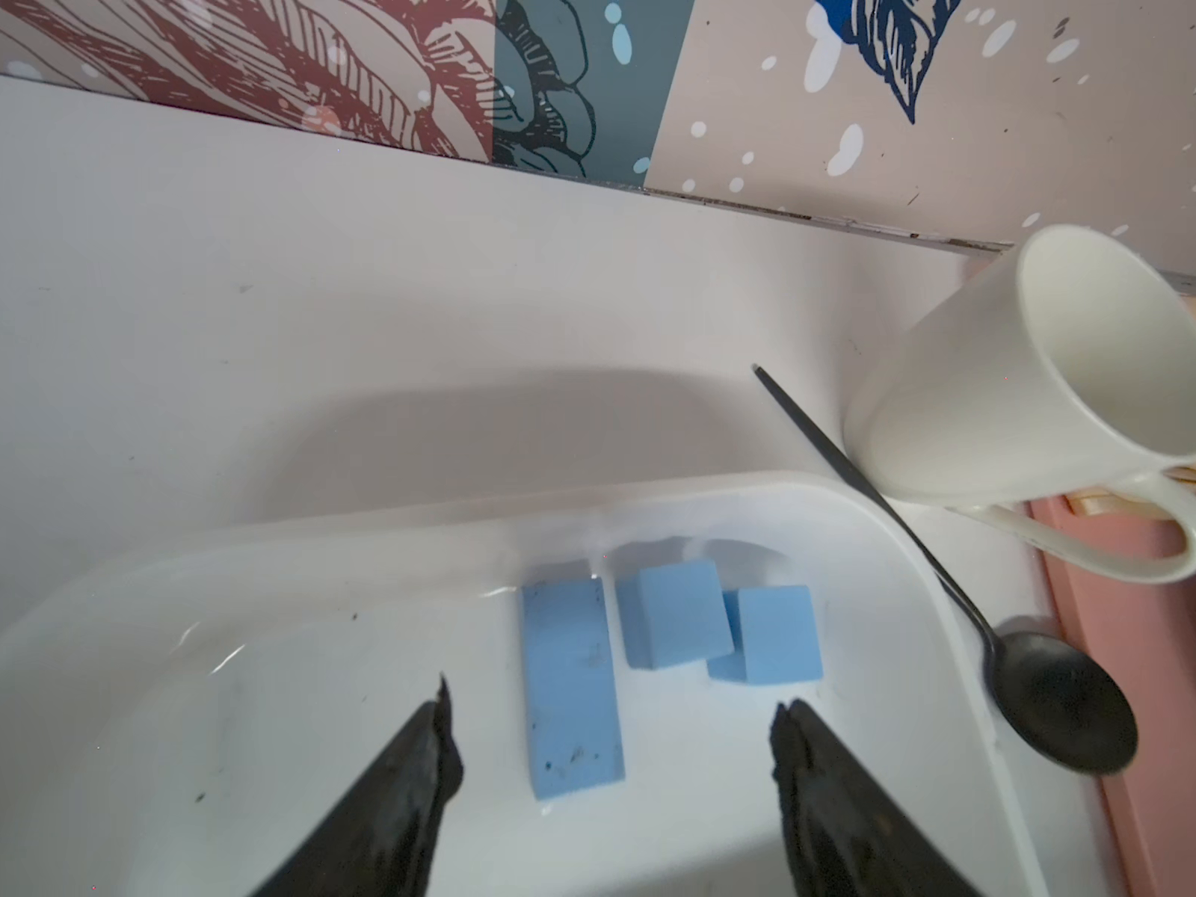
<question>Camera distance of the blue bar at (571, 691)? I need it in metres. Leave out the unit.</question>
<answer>0.165</answer>
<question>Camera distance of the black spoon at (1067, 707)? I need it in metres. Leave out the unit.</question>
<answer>0.209</answer>
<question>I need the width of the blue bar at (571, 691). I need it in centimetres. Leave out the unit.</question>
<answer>3.0</answer>
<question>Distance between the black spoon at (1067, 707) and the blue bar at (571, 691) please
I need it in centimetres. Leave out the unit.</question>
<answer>20.9</answer>
